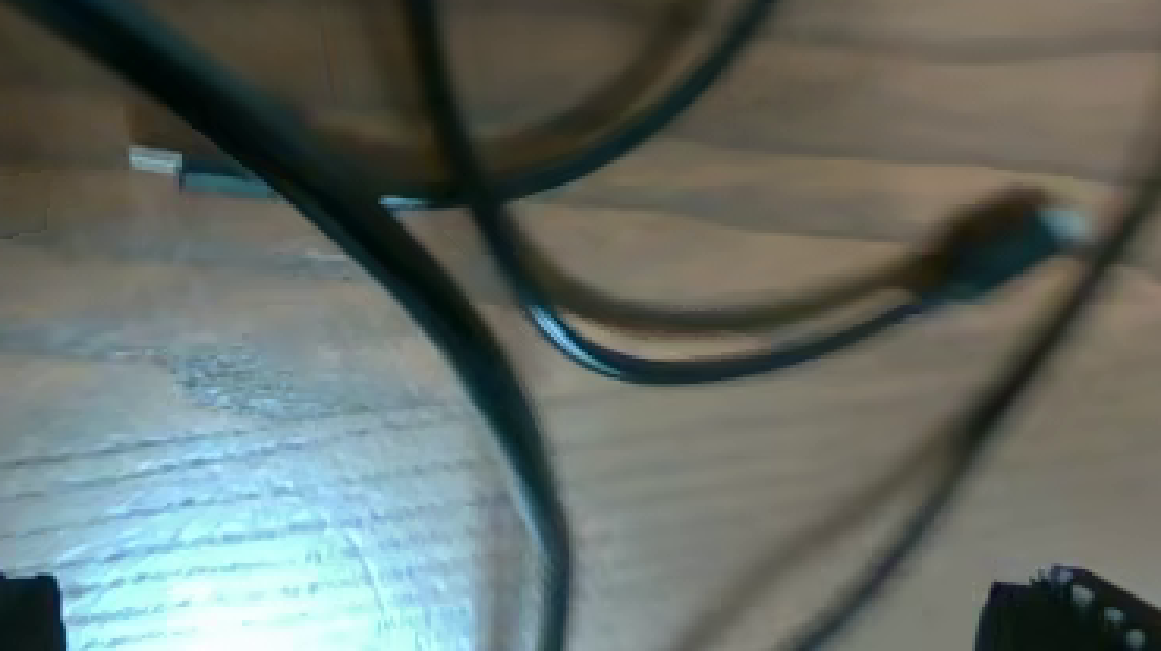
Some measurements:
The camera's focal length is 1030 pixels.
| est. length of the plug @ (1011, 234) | 31 millimetres. |
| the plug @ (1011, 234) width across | 15 millimetres. |
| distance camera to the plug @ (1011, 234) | 184 millimetres. |
